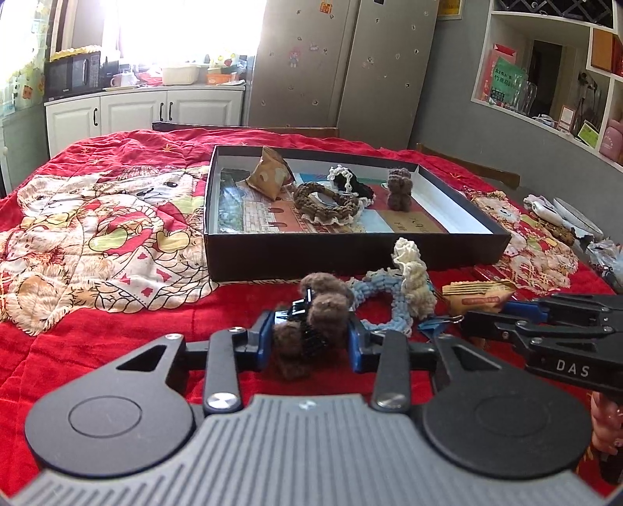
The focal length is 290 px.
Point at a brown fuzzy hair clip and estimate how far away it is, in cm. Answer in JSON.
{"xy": [314, 327], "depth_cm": 13.3}
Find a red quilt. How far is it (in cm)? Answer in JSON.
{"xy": [102, 262], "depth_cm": 19.2}
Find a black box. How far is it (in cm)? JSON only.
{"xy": [236, 257], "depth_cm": 19.7}
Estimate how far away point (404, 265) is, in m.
0.19
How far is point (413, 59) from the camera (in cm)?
124.6
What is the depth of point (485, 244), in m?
0.26
